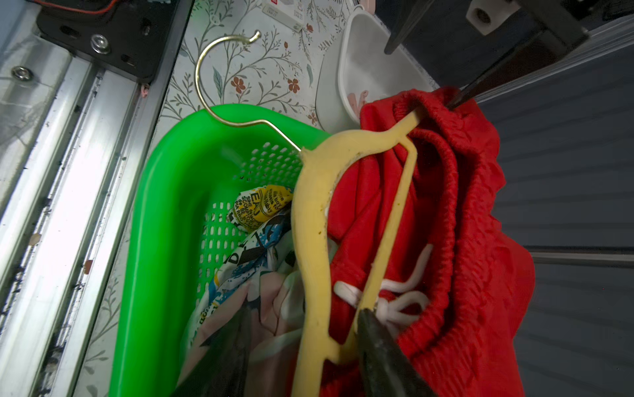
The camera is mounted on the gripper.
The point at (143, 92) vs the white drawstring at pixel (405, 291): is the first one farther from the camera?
Yes
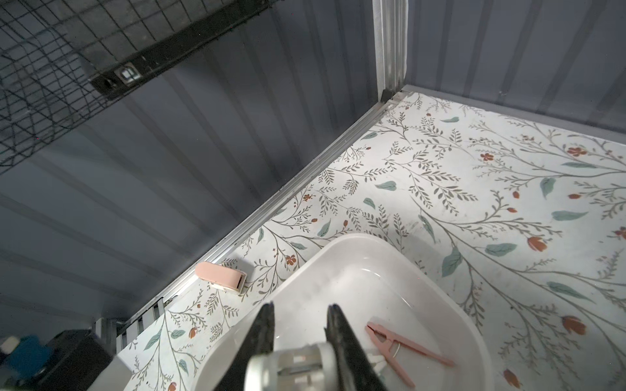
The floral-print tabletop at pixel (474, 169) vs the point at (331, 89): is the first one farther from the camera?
No
